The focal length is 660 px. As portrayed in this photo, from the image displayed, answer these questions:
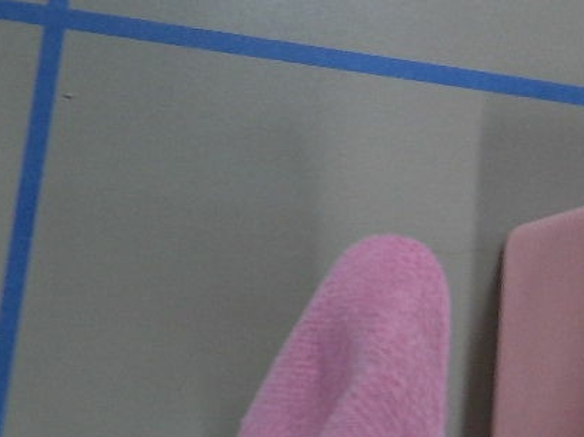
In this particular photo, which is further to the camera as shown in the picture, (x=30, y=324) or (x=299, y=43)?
(x=299, y=43)

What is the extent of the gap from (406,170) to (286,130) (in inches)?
2.59

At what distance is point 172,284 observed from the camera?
326 mm

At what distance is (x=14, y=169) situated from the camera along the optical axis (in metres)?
0.318

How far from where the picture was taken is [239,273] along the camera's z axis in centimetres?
33.1

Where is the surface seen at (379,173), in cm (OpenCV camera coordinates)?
(4.5, -2.3, 34.4)

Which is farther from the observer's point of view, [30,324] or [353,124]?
[353,124]

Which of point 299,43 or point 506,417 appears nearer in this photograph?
point 506,417

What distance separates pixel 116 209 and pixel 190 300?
0.190 ft

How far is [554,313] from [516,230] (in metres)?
0.067

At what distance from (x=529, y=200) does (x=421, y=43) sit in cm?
10.1

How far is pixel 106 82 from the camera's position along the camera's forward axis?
327 millimetres

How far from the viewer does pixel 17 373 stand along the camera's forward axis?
31.3 cm

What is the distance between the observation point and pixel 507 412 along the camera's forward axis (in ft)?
1.032

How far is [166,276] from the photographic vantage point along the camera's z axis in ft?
1.067

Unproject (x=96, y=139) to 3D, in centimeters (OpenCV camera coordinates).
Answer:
(-9.6, -3.9, 32.5)

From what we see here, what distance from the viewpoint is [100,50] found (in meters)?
0.328

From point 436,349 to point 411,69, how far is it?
8.11 inches

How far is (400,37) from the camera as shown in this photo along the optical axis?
0.350 metres

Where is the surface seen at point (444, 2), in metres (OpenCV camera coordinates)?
(0.081, -0.114, 0.354)

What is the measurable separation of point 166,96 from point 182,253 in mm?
79
